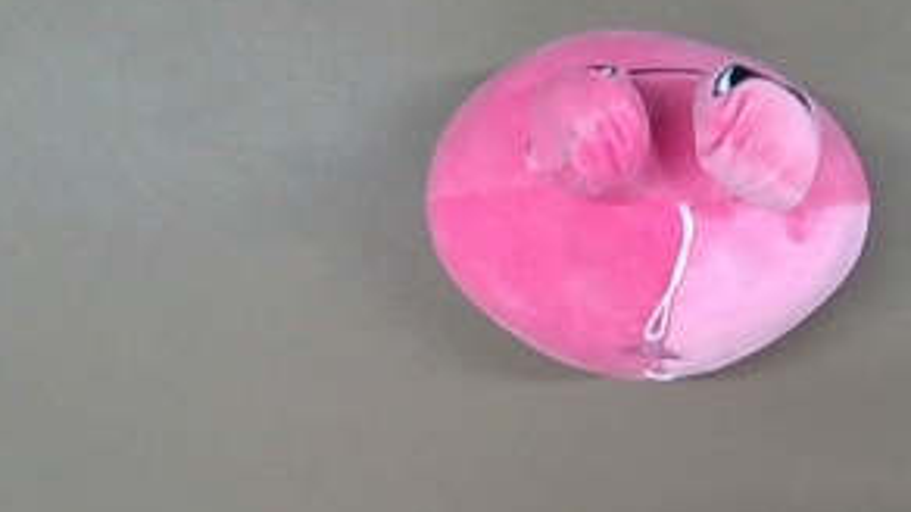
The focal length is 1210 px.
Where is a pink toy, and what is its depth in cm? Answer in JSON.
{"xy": [644, 201], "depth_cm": 46.6}
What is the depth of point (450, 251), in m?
0.528
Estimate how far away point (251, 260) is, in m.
0.614
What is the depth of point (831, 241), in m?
0.495
